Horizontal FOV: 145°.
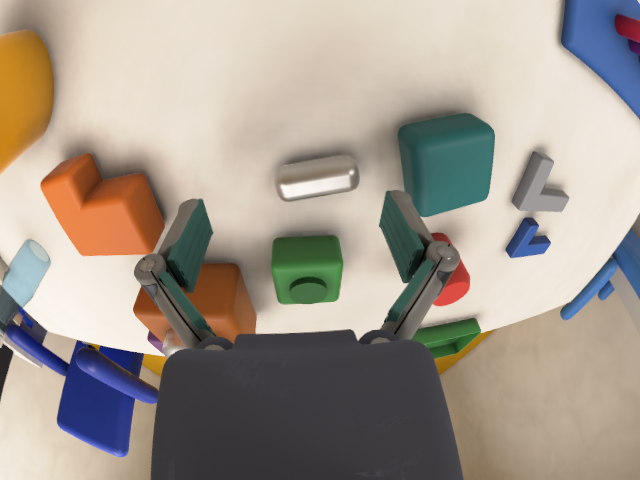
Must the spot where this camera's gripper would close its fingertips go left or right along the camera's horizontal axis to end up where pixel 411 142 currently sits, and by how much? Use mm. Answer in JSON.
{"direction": "right", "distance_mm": 64}

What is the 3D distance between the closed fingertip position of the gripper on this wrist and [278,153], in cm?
4.7

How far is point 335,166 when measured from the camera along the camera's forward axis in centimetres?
14.6

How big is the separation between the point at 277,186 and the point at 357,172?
0.049 meters

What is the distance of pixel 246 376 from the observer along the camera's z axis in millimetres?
49

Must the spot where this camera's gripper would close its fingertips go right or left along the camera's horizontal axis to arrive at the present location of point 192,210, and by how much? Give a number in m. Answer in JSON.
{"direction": "left", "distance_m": 0.049}

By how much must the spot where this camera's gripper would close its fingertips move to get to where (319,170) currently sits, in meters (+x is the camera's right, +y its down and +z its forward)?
(0.013, -0.025, 0.012)

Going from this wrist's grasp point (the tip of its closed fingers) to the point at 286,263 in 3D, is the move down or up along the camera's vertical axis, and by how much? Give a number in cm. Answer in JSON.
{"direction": "down", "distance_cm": 3.3}

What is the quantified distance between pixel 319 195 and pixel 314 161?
0.071ft

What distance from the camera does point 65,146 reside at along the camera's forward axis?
0.118m

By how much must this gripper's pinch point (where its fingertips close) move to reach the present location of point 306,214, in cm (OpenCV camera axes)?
(0.3, -0.3, 5.7)

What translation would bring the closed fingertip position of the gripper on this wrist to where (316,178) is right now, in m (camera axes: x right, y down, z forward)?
(0.012, -0.020, 0.012)

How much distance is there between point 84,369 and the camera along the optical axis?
1.630 feet

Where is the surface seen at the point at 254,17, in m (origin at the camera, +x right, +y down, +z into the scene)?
(-0.035, -0.118, 0.095)

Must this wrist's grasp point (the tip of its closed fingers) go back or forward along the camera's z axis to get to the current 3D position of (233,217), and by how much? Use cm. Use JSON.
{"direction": "forward", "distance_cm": 5.3}

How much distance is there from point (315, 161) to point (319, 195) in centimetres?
2.1

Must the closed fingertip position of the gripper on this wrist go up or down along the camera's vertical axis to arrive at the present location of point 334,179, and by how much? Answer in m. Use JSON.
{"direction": "up", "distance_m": 0.020}

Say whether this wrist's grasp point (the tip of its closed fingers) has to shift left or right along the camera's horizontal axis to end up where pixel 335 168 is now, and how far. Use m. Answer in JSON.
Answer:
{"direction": "right", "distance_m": 0.023}

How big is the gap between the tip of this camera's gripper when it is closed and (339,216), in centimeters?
6.8

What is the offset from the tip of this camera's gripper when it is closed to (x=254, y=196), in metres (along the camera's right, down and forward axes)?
(-0.033, -0.015, 0.042)
